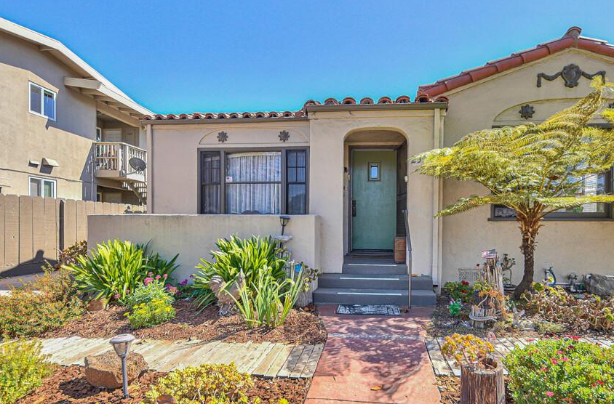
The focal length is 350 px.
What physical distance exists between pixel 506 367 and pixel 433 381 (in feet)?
2.42

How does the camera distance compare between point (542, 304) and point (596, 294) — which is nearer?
point (542, 304)

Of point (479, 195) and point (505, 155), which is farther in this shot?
point (479, 195)

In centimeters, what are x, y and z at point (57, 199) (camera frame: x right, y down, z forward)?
(-697, 1, 1056)

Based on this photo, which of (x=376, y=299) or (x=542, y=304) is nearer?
(x=542, y=304)

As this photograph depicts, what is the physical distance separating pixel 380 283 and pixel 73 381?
16.0 ft

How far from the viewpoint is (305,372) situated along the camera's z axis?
11.4ft

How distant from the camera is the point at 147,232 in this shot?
7.24 meters

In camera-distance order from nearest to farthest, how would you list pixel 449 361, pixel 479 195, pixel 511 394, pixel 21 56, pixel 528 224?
1. pixel 511 394
2. pixel 449 361
3. pixel 528 224
4. pixel 479 195
5. pixel 21 56

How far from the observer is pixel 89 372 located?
125 inches

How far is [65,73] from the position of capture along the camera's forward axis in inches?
565

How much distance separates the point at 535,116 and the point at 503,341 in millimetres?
5444

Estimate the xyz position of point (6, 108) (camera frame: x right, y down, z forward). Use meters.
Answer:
(-9.10, -2.76, 11.83)

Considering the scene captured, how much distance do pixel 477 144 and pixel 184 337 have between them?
533cm

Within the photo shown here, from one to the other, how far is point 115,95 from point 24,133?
13.9ft

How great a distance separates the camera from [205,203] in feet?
29.2

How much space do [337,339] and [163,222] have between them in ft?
14.6

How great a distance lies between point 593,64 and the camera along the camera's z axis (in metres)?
7.35

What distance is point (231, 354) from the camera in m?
3.99

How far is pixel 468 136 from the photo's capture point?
6.03 metres

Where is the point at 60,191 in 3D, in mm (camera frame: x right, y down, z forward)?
(-8645, -274, 13276)

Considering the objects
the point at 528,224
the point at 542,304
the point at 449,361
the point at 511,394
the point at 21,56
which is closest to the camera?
the point at 511,394

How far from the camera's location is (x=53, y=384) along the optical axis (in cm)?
327
